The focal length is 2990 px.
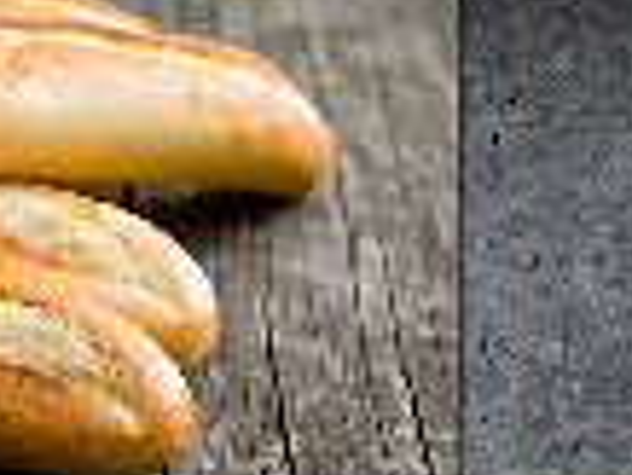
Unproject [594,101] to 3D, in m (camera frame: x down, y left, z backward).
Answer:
(-0.13, -0.26, -2.76)

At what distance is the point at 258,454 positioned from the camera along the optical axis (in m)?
2.75

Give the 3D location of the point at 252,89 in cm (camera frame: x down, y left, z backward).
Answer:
(-13, 6, -273)

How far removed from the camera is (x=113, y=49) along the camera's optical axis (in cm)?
273

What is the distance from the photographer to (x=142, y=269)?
2.73m

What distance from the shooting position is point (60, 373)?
2709 millimetres

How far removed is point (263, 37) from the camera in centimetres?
273

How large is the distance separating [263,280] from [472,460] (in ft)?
0.84

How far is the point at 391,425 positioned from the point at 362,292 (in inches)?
5.0

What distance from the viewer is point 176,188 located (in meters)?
2.76

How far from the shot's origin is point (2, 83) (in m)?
2.71

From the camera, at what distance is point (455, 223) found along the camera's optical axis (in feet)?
9.05

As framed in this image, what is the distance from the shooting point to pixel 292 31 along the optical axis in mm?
2725

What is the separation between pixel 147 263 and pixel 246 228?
0.33ft

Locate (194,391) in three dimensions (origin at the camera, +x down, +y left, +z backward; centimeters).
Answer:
(14, 11, -274)
